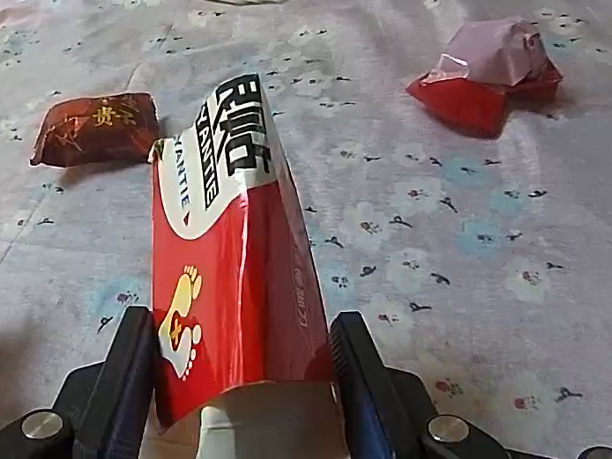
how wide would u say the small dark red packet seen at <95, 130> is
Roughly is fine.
0.04 m.

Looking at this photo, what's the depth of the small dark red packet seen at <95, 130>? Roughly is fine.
0.28 m.

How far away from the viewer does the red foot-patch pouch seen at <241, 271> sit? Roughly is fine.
0.09 m.

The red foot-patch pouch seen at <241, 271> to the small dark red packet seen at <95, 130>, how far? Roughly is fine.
0.21 m.

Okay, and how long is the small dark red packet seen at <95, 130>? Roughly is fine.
0.07 m.

